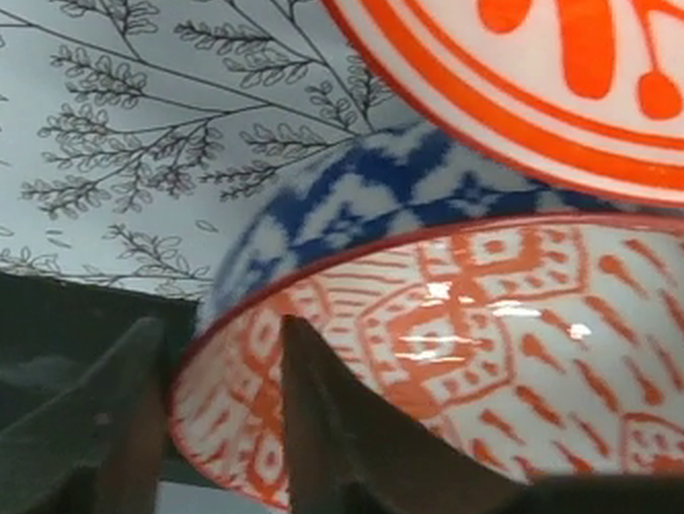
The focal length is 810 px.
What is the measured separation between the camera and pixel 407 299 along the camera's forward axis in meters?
0.198

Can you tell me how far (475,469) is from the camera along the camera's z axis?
83 millimetres

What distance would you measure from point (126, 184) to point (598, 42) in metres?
0.113

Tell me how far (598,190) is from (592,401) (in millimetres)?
132

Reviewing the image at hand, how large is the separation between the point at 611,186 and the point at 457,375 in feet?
0.394

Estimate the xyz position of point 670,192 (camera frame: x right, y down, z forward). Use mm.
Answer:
(37, -7, 96)

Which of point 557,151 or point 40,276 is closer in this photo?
point 557,151

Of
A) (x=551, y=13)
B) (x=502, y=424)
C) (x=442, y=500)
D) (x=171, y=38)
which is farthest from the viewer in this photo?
(x=502, y=424)

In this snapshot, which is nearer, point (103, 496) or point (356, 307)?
point (103, 496)

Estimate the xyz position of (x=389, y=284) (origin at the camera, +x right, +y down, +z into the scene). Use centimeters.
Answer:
(1.1, 0.6, 19.4)

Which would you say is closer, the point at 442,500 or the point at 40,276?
the point at 442,500

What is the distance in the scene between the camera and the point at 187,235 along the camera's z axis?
194mm

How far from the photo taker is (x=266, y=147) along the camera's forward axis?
171mm

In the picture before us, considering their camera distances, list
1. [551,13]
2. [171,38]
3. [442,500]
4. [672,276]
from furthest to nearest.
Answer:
1. [672,276]
2. [171,38]
3. [551,13]
4. [442,500]

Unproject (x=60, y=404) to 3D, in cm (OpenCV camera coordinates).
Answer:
(-3.5, 1.8, 9.7)

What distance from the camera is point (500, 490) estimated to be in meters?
0.076

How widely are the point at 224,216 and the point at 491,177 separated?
8.6 cm

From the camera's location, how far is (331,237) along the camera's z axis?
0.125m

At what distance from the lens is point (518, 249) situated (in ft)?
0.652

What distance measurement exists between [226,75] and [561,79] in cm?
7.8

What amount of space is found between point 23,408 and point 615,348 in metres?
0.186

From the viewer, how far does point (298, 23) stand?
0.479 feet

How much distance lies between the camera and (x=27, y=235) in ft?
0.624
